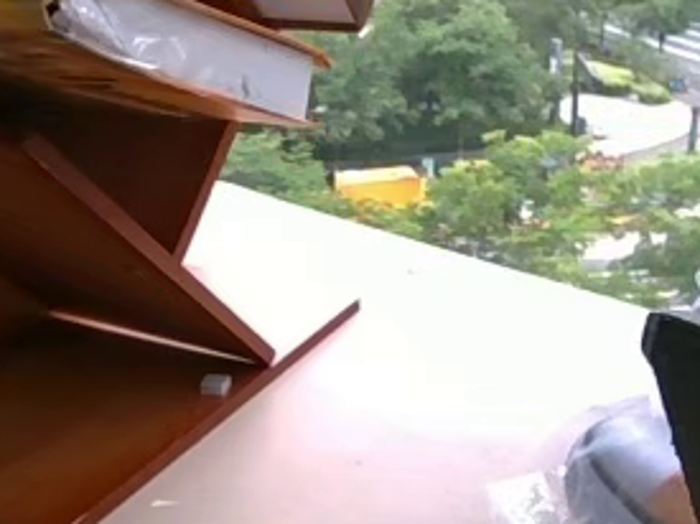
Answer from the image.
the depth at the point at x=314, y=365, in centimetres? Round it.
Its depth is about 54 centimetres.
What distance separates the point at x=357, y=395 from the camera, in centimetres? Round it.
50 centimetres, roughly.
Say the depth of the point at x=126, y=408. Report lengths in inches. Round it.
Close to 19 inches.
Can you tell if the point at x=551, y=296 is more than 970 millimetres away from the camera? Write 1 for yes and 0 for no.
0
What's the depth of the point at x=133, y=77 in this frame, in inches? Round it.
About 12 inches.
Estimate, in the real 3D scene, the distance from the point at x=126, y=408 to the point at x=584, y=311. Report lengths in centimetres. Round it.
My estimate is 26 centimetres.
